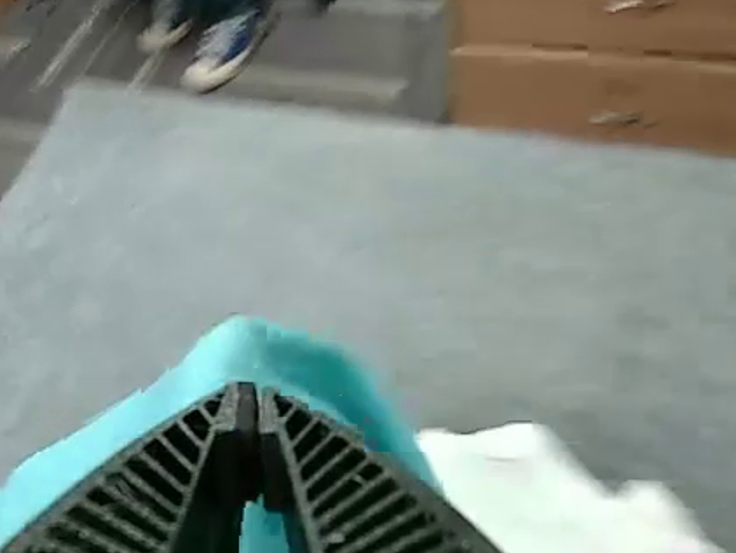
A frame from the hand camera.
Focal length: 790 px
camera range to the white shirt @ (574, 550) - 32.5 cm
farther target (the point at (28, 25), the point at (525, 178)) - the point at (28, 25)
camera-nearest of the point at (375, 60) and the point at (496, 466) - the point at (496, 466)
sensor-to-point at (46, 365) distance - 45.3 cm
